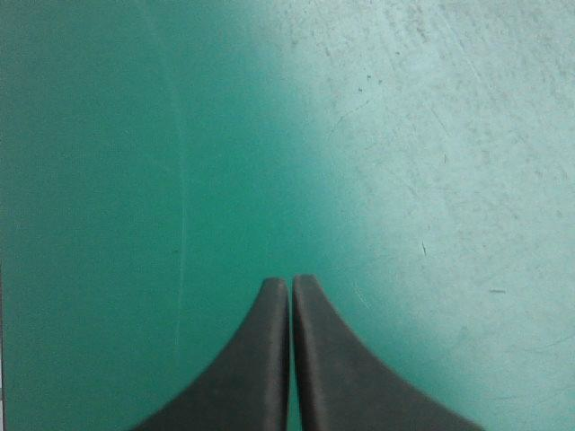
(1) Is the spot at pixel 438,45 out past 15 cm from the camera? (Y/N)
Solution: Y
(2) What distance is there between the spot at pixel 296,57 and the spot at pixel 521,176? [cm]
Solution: 20.3
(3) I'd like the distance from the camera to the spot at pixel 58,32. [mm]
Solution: 489
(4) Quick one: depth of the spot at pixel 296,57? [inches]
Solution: 15.3
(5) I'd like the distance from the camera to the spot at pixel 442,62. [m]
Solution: 0.348
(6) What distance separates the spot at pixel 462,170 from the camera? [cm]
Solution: 31.7
